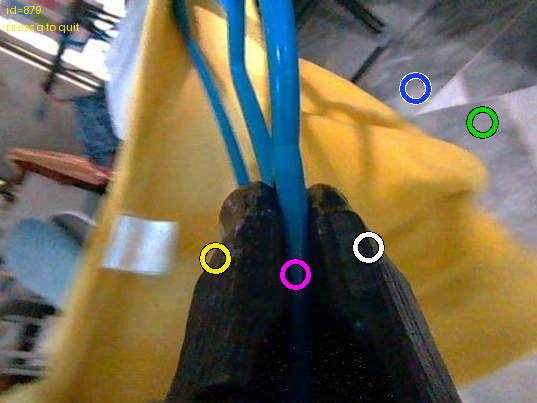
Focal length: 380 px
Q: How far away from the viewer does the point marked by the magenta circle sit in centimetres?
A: ~7.2 cm.
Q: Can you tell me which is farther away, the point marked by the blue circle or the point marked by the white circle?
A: The point marked by the blue circle.
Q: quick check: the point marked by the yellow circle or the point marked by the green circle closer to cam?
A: The point marked by the yellow circle.
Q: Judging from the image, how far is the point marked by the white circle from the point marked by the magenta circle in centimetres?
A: ~1.4 cm.
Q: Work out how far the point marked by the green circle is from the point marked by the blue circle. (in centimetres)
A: ~23.4 cm.
